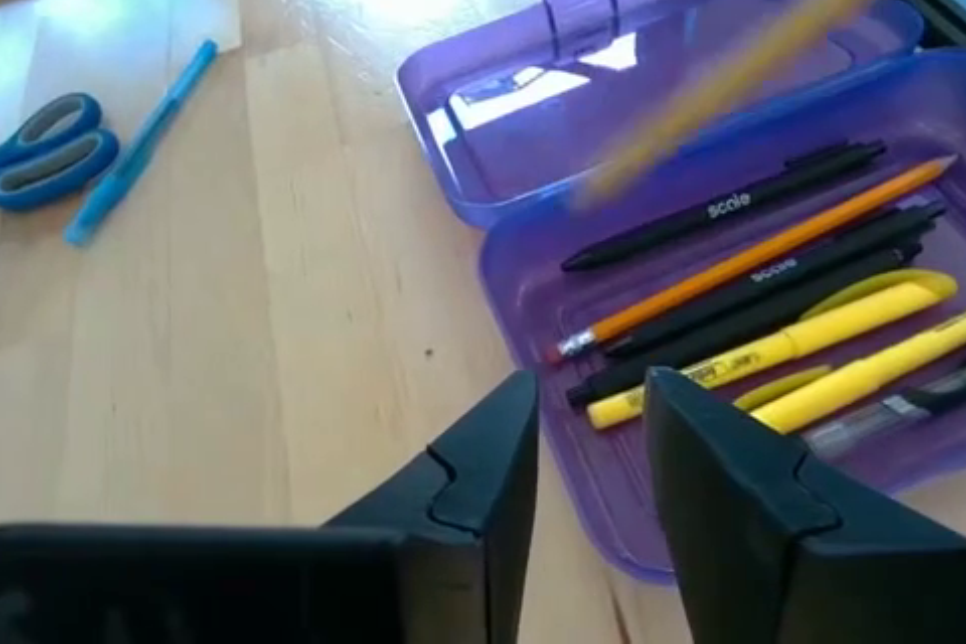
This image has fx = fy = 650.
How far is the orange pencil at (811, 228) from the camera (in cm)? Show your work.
Actual size: about 18.9 cm
Opposite edges: (550, 356), (955, 159)
Apparent size = sqrt((955 - 550)^2 + (356 - 159)^2) = 450 px
Depth = focal length * actual size / apparent size = 650 * 18.9 / 450 = 27.3 cm
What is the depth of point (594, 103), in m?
0.330
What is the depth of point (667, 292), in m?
0.257
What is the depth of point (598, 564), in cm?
21.9
